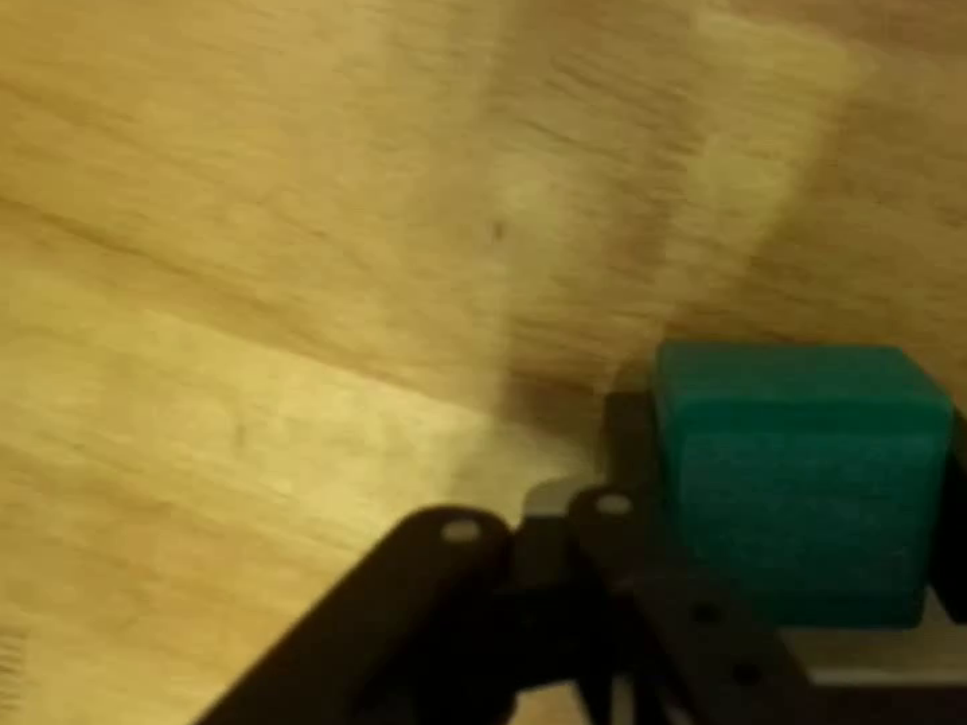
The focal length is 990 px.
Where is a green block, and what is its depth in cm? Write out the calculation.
Pixel: (817, 521)
Edge pixels: (666, 483), (940, 489)
Span in pixels = √((940 − 666)² + (489 − 483)²) = 274 px
Physical span ≈ 3.9 cm
Depth = focal length × physical span / span in pixels = 990 × 3.9 / 274 = 14.1 cm
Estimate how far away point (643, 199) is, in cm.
17.0
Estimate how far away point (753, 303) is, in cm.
17.4
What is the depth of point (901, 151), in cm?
16.5
